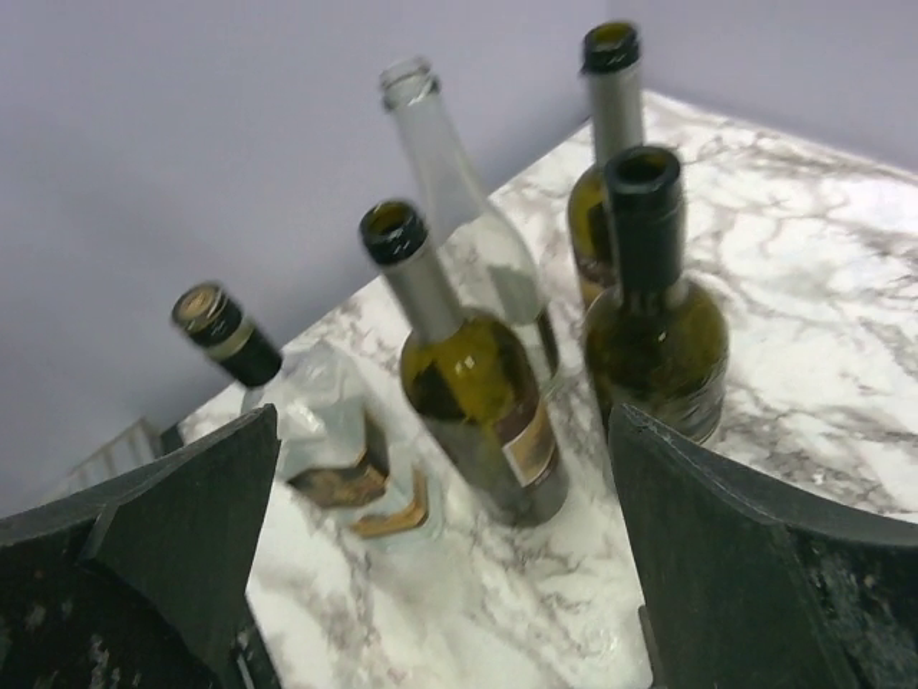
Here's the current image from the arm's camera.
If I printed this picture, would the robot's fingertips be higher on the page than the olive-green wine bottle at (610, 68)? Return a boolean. False.
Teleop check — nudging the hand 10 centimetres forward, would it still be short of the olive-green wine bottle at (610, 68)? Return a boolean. True
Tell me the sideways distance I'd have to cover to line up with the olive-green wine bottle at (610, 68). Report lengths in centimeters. Best guess: 7.8 centimetres to the right.
